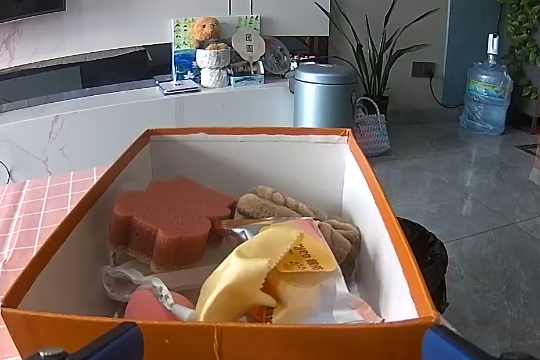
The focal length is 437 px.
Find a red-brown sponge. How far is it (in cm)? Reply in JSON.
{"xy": [164, 222], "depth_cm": 30.5}
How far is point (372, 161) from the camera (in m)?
1.860
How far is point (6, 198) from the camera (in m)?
0.561
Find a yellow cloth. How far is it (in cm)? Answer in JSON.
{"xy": [257, 275], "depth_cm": 25.4}
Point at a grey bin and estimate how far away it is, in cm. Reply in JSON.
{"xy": [324, 94], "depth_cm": 158.1}
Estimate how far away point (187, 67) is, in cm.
175.8
